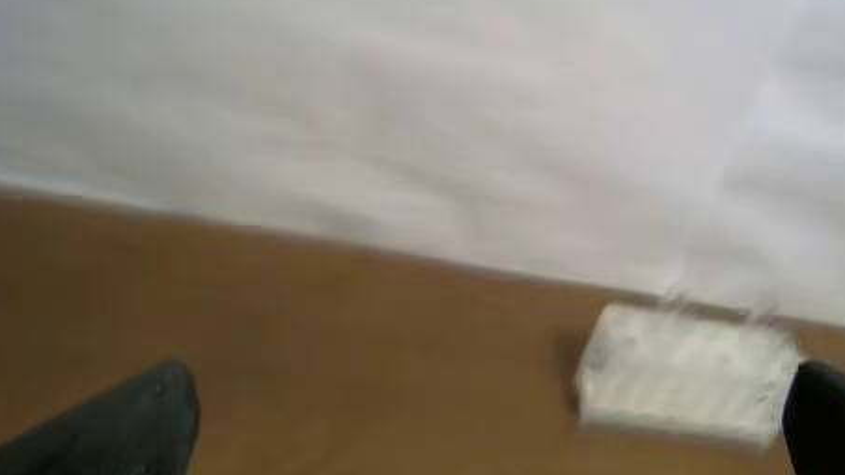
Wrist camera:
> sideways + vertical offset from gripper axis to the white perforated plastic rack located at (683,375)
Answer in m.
right: 0.150 m; down: 0.288 m
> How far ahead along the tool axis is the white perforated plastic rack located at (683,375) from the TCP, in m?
0.299 m
